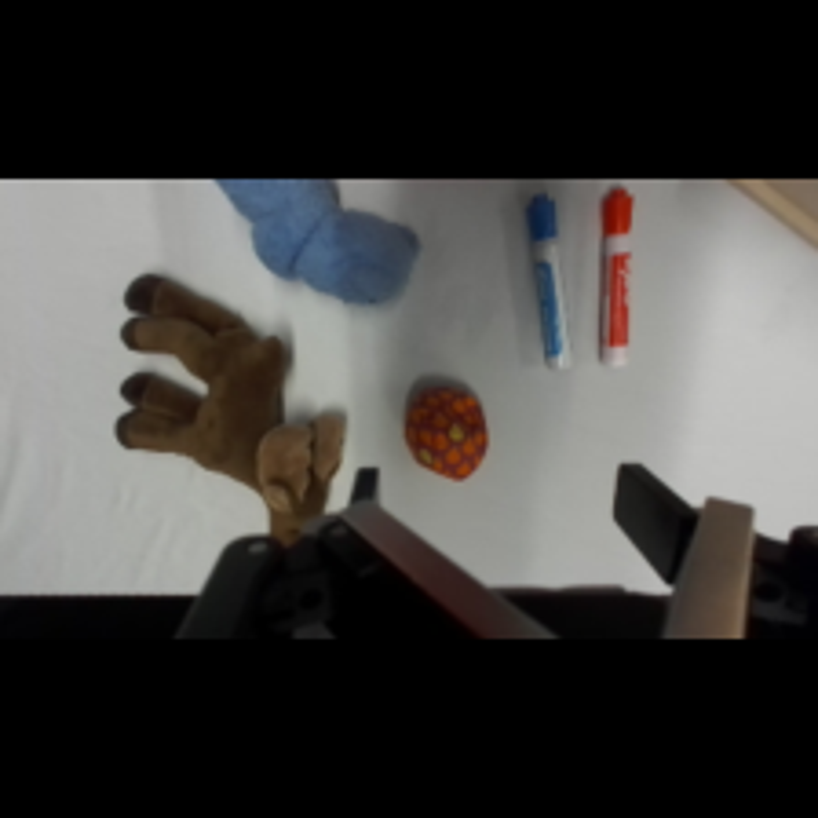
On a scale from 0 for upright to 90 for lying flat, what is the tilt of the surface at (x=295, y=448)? 59 deg
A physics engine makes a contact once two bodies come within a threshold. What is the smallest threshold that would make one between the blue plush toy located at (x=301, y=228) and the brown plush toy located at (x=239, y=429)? 0.042 m
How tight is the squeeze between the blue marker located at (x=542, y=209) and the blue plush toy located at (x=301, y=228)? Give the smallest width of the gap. 0.078 m
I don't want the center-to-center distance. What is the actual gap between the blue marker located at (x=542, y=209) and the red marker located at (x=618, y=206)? 0.025 m
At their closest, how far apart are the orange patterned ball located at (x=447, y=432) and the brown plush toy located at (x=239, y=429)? 0.055 m
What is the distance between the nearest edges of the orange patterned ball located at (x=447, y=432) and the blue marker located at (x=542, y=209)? 0.060 m
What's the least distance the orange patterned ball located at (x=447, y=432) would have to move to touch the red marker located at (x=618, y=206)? 0.097 m
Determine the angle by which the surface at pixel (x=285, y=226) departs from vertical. 80 deg
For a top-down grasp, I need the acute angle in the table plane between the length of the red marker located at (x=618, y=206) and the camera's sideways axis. 83 deg
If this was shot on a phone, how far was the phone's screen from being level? 18 deg
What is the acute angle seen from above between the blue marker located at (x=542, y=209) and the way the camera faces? 15 deg
